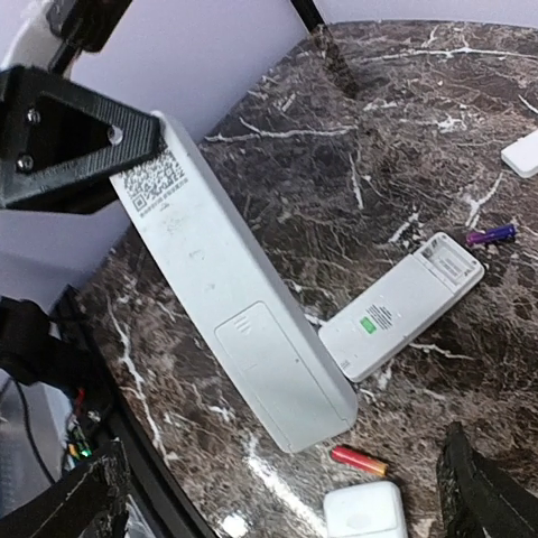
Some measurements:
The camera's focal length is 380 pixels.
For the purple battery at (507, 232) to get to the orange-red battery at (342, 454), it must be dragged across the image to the left.
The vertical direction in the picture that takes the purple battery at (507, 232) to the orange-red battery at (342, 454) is down.
